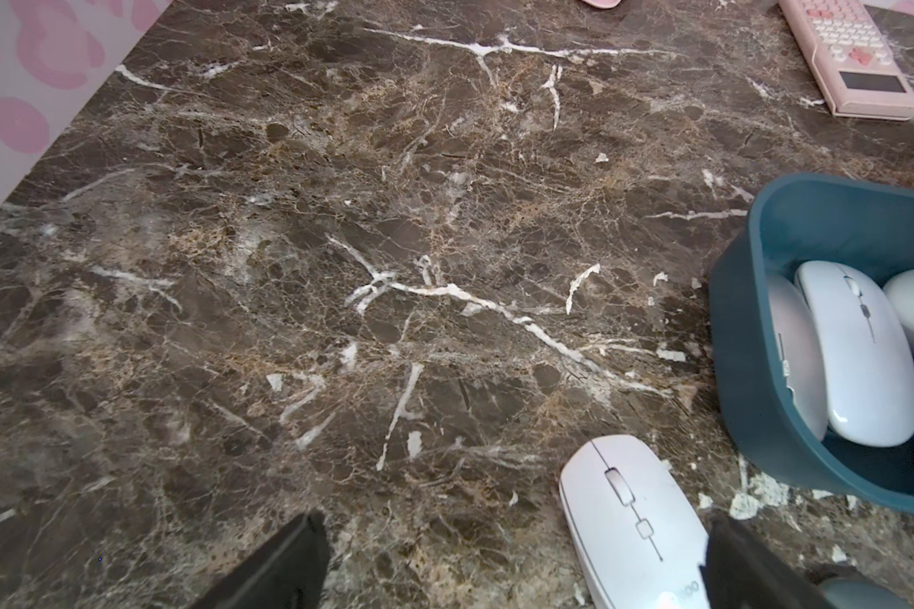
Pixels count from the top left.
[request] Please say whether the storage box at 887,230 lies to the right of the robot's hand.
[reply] Yes.
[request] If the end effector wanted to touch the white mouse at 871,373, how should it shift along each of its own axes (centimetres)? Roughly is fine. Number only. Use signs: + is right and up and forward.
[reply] [20, -4, 12]
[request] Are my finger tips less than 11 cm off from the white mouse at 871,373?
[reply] No.
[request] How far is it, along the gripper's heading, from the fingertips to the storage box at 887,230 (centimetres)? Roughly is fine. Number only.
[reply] 18
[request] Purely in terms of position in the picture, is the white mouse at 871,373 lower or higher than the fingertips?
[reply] Higher.
